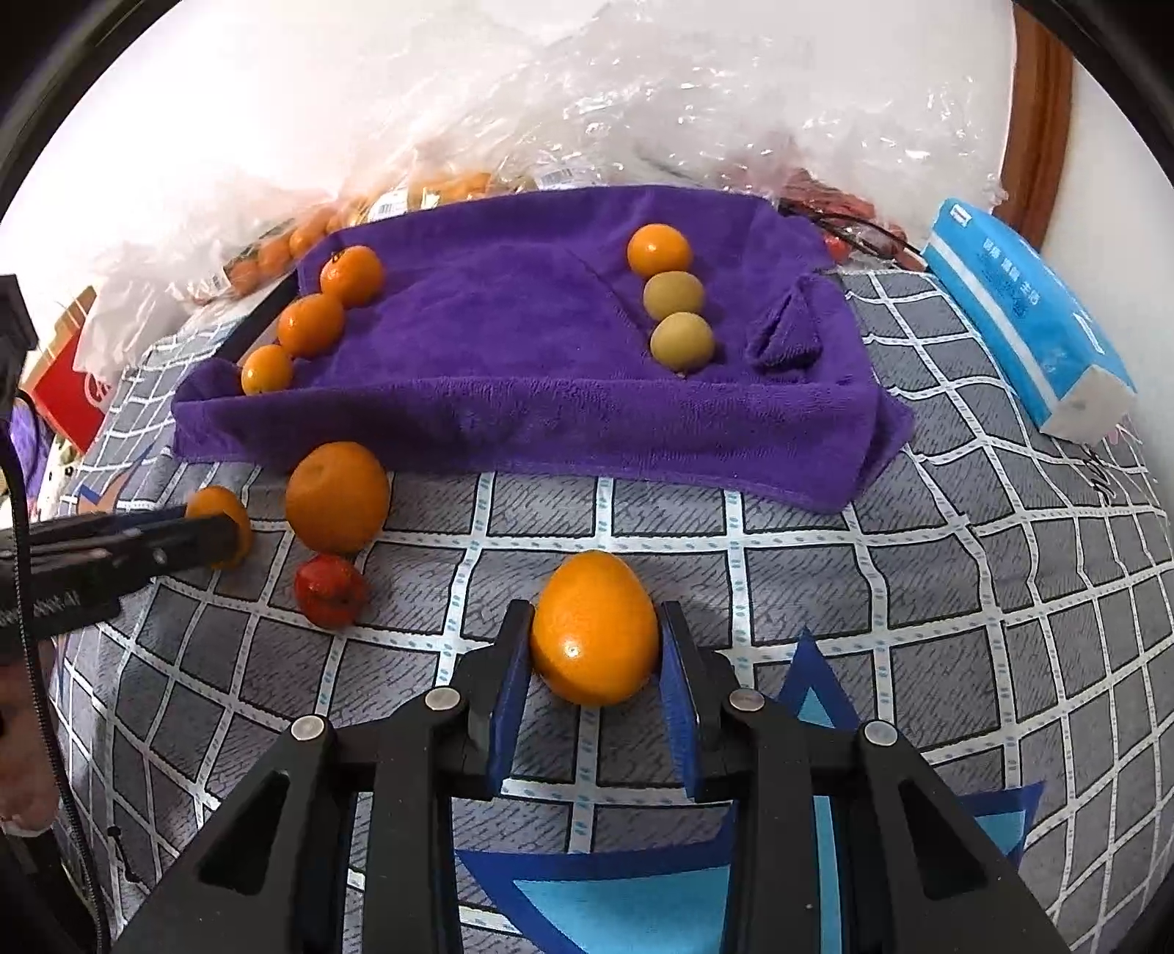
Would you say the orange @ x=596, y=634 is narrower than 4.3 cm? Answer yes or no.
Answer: Yes
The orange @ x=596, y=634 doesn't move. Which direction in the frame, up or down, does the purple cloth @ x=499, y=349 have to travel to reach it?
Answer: Down
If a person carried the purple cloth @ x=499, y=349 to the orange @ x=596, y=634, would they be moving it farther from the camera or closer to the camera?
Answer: Closer
